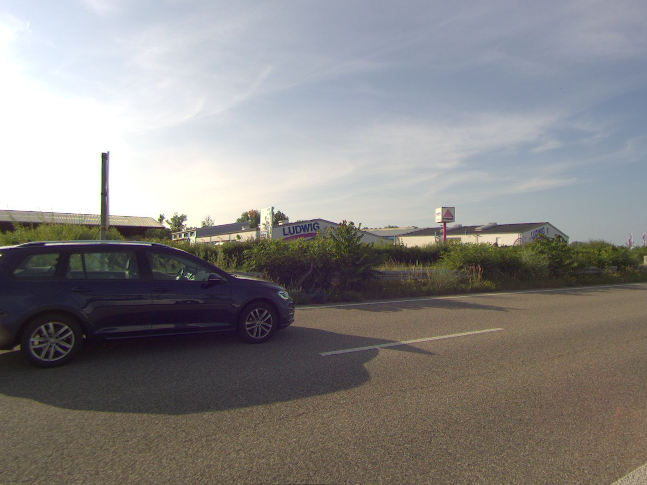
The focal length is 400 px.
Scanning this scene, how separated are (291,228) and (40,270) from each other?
53.2m

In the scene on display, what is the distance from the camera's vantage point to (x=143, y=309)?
5211 millimetres

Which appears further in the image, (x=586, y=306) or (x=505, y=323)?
(x=586, y=306)

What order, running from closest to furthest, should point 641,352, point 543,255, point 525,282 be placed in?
point 641,352
point 525,282
point 543,255

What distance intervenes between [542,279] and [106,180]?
1566 centimetres

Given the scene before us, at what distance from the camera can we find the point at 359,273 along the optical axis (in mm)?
11701

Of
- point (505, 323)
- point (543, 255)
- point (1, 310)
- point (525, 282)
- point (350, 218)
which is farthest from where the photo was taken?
point (543, 255)

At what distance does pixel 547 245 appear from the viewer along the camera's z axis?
1810 cm

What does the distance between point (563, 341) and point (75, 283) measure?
23.3ft

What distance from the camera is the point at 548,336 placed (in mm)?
6736

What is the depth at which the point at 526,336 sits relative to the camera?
21.8 feet

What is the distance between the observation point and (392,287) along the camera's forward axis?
11.8 metres

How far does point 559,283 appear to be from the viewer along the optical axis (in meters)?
16.2

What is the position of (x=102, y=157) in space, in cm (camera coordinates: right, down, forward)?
(-496, -185, 883)

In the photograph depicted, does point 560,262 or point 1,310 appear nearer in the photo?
point 1,310

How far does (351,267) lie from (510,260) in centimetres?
786

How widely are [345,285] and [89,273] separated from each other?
766 centimetres

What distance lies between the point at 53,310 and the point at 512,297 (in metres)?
11.1

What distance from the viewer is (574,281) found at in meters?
16.9

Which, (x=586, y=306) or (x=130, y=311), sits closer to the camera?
(x=130, y=311)

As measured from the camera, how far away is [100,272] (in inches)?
195

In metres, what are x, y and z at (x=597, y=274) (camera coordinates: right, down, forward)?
(12.90, 1.46, 19.05)

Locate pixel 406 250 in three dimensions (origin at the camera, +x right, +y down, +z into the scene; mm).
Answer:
(8954, 843, 43239)
